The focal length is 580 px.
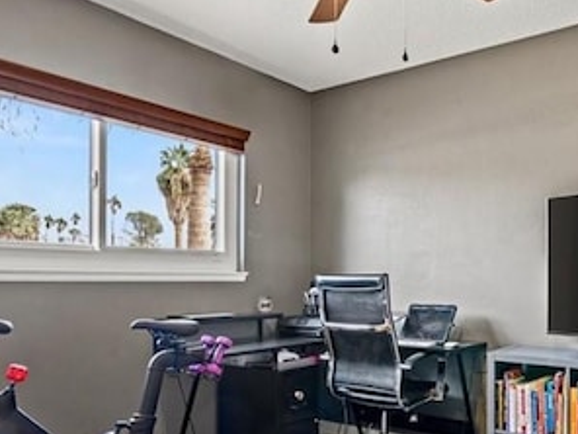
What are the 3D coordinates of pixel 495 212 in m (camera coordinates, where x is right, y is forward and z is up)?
(1.18, 3.22, 0.02)

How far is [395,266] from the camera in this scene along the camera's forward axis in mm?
3639

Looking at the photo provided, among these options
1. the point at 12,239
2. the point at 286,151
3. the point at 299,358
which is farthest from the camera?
the point at 286,151

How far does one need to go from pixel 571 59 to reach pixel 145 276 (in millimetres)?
2495

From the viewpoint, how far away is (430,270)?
3473mm

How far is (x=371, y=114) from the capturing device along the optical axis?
3.85 m

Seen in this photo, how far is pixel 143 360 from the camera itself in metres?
2.99

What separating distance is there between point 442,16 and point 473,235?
3.95 ft

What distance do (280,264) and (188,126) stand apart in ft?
3.64

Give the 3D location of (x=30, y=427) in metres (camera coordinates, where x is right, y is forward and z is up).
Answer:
(-0.82, 1.89, -0.67)

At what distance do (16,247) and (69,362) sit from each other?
0.56 meters

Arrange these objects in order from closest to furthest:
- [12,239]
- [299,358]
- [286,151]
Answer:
[12,239]
[299,358]
[286,151]

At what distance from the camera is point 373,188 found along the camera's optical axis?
149 inches

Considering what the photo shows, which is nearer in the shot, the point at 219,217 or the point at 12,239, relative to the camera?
the point at 12,239

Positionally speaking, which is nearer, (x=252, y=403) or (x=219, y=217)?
(x=252, y=403)

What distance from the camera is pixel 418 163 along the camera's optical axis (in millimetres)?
3587

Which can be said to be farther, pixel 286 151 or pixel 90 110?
pixel 286 151

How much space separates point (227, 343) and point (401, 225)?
1.62m

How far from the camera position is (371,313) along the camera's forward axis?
277 cm

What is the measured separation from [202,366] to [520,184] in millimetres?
1967

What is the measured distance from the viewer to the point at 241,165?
3.67 meters

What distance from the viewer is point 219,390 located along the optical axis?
3.28 metres

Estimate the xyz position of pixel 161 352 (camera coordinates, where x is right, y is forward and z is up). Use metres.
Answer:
(-0.49, 2.27, -0.53)
